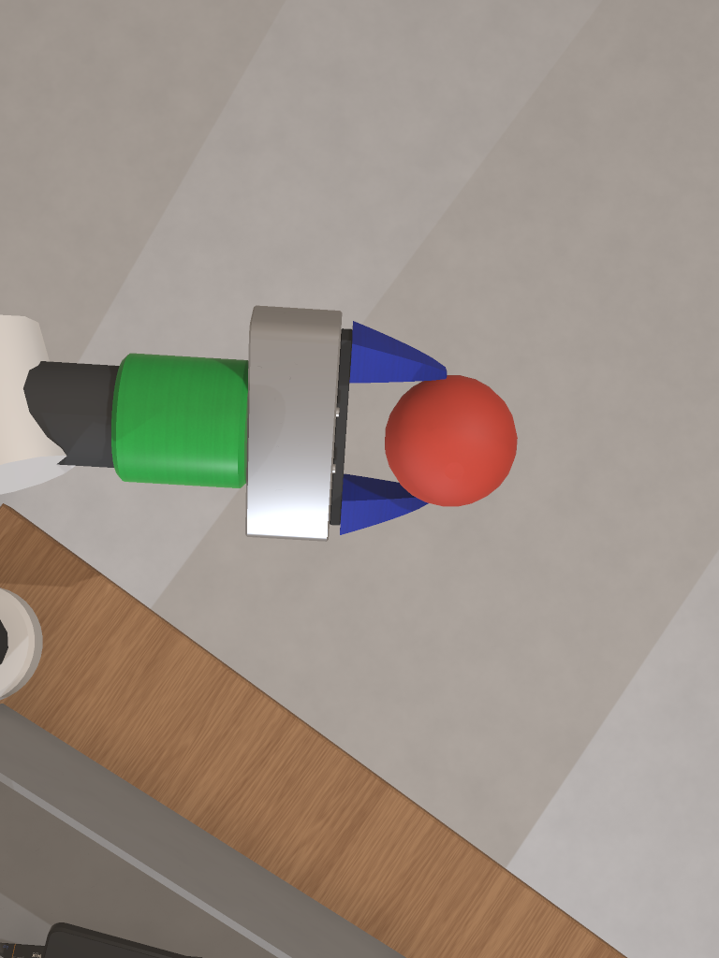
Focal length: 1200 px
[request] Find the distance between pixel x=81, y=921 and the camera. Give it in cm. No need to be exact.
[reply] approx. 95 cm
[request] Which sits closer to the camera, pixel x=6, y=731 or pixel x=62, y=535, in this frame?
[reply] pixel x=6, y=731
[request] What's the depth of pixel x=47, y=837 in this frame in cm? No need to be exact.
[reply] approx. 96 cm
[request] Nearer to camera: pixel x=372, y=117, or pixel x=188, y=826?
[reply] pixel x=188, y=826
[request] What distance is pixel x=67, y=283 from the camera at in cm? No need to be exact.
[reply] approx. 176 cm
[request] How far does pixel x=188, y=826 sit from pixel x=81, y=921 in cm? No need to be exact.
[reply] approx. 12 cm
